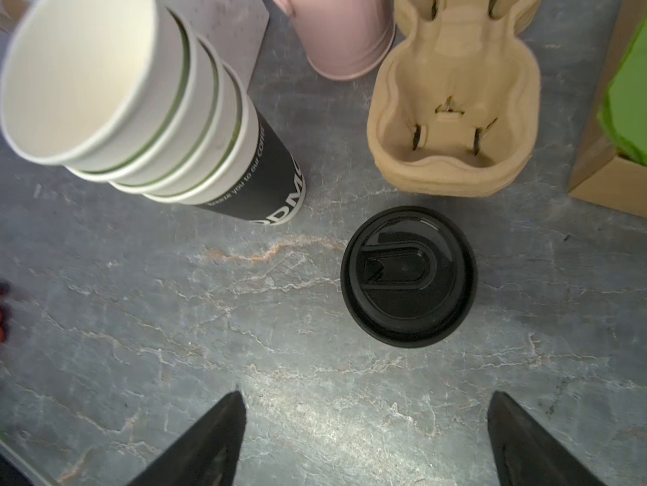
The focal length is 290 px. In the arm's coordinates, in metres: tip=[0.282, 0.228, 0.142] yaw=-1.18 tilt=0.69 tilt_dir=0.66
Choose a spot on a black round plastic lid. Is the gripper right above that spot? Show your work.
Black round plastic lid: pixel (407, 276)
Where the gripper would land: (400, 349)
Error right in the picture ~ 0.011 m
Error up in the picture ~ 0.048 m
Picture right, in the arm's axes = (cos(yaw), sin(yaw)) = (cos(-1.18), sin(-1.18)) = (0.381, -0.925)
Picture up, in the arm's axes = (-sin(yaw), cos(yaw)) = (0.925, 0.381)
Move = error right * picture right + error up * picture up = 0.011 * (0.381, -0.925) + 0.048 * (0.925, 0.381) = (0.049, 0.008) m
Target = tip + move = (0.282, 0.228) + (0.049, 0.008) = (0.331, 0.236) m
Length of the move = sqrt(0.049**2 + 0.008**2) = 0.050 m
Lined up (within 0.02 m)? 0.050 >= 0.02, so no
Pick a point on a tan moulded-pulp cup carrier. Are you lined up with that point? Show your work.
Tan moulded-pulp cup carrier: pixel (451, 110)
Where the gripper would land: (400, 349)
Error right in the picture ~ 0.049 m
Error up in the picture ~ 0.176 m
Picture right, in the arm's axes = (cos(yaw), sin(yaw)) = (cos(-1.18), sin(-1.18)) = (0.381, -0.925)
Picture up, in the arm's axes = (-sin(yaw), cos(yaw)) = (0.925, 0.381)
Move = error right * picture right + error up * picture up = 0.049 * (0.381, -0.925) + 0.176 * (0.925, 0.381) = (0.181, 0.022) m
Target = tip + move = (0.282, 0.228) + (0.181, 0.022) = (0.463, 0.250) m
Length of the move = sqrt(0.181**2 + 0.022**2) = 0.182 m
Lined up (within 0.02 m)? 0.182 >= 0.02, so no
